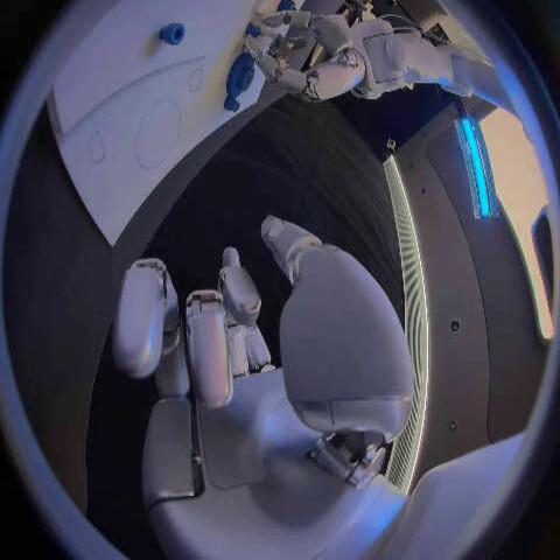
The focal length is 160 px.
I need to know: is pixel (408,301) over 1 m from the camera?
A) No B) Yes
B
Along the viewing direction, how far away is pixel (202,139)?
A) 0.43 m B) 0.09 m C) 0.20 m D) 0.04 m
C
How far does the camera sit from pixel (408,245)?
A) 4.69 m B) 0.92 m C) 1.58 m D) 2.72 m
C
